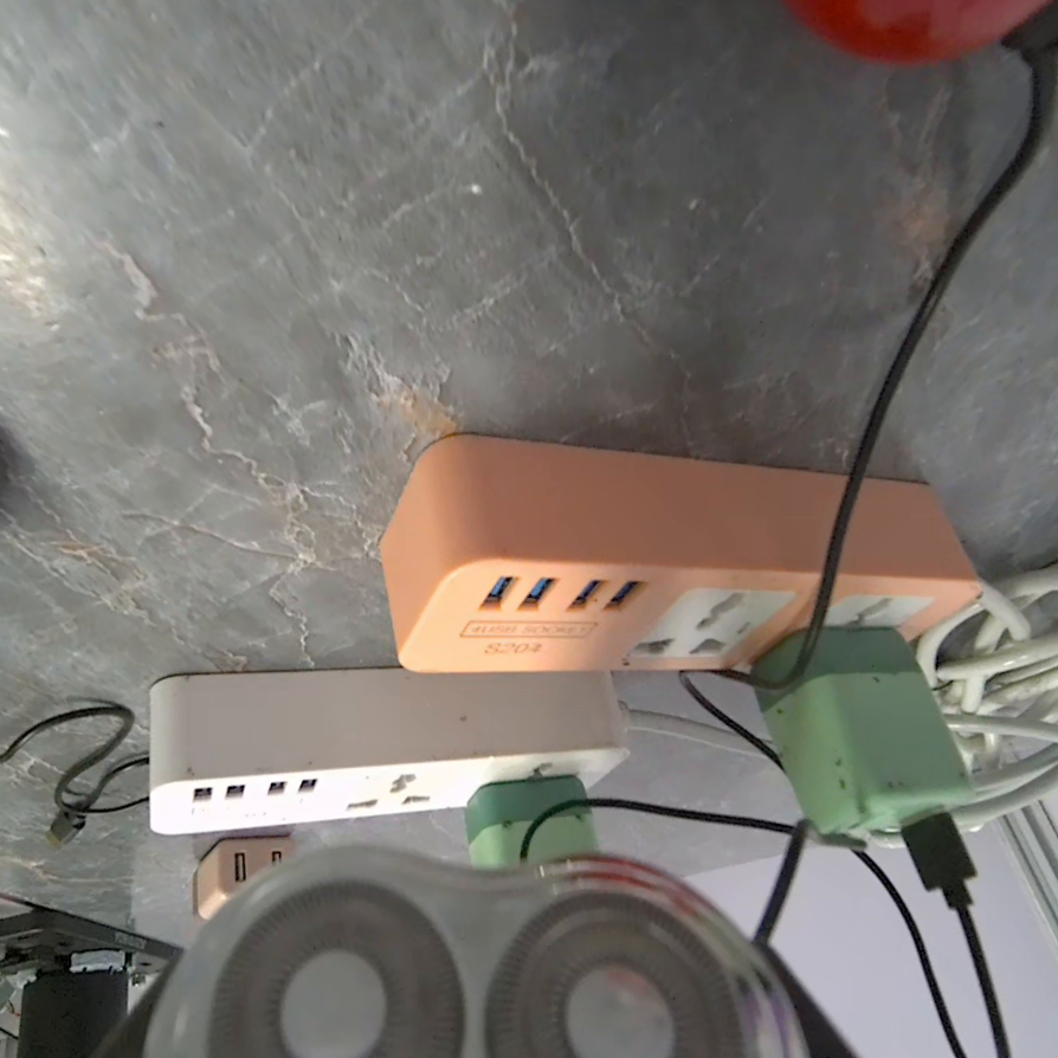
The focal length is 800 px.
grip width for the green adapter near 859,731: 0.044 m
lens-to-green adapter near 859,731 distance: 0.201 m
